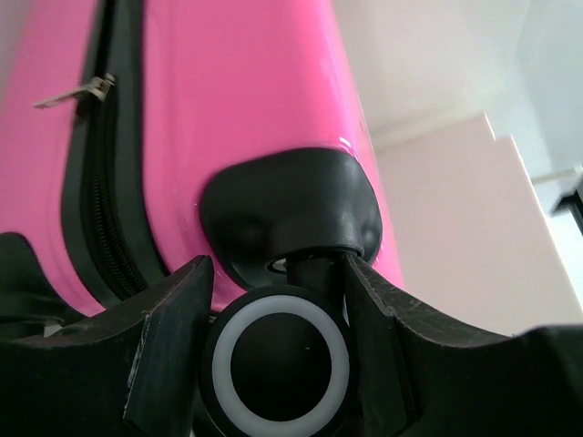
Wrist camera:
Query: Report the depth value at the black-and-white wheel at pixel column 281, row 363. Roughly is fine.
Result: 114 millimeters
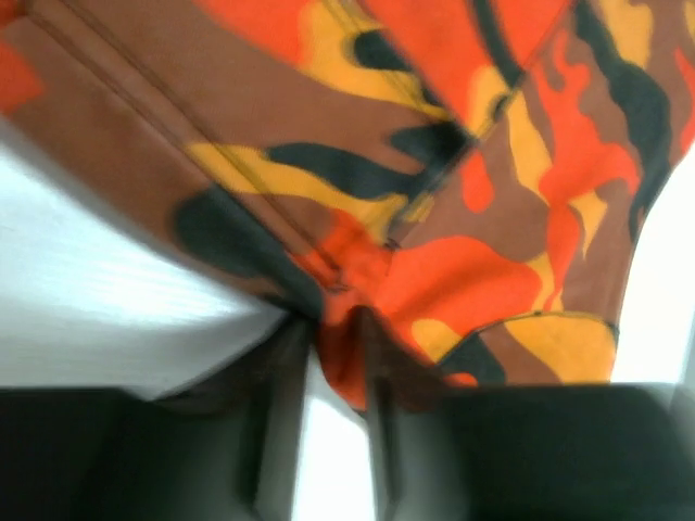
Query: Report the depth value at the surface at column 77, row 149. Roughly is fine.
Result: 98 millimeters
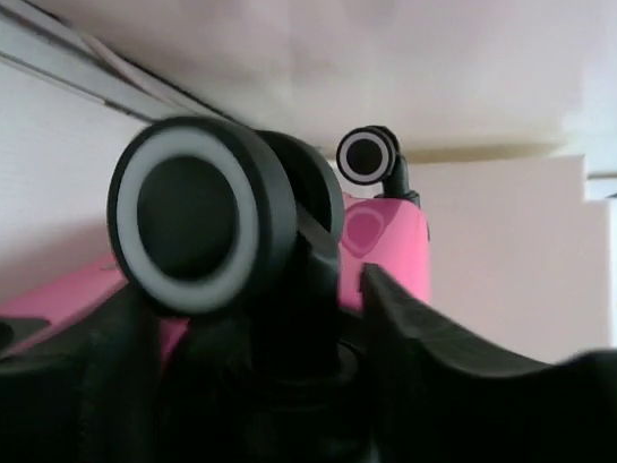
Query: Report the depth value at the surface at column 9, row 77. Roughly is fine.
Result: 240 millimeters
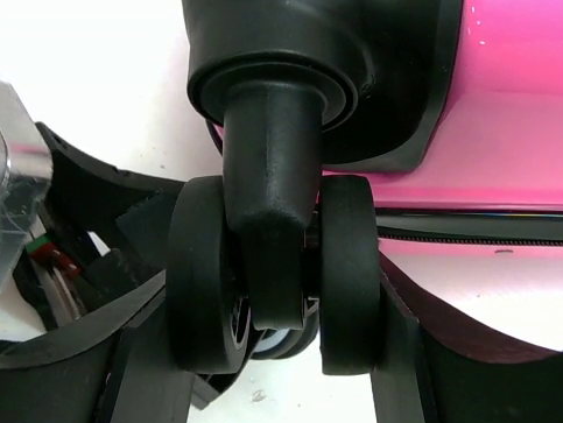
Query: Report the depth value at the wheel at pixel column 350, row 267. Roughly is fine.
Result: 102 millimeters
